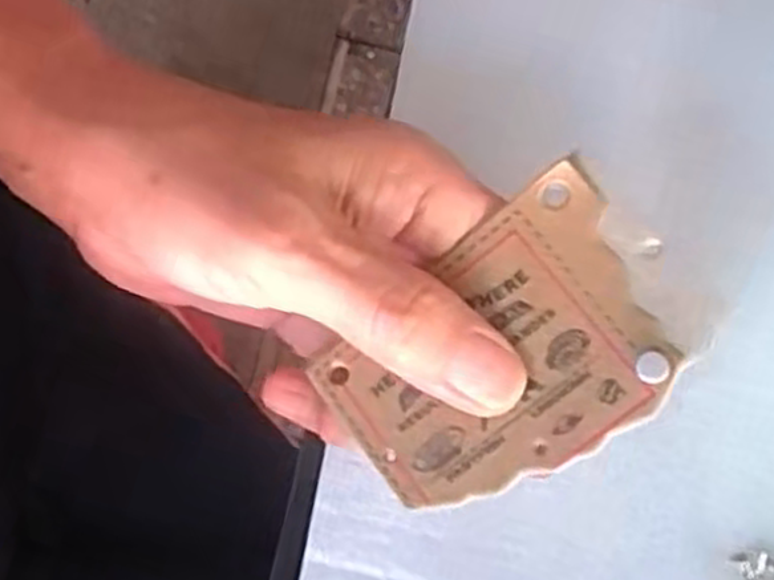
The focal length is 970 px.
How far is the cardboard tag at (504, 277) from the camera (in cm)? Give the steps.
Endpoints: (330, 408), (607, 200)
Physical span ≈ 7.9 cm
Span in the image = √((607 - 330)² + (408 - 200)²) = 346 px
Distance = focal length × physical span / span in the image = 970 × 7.9 / 346 = 22.1 cm
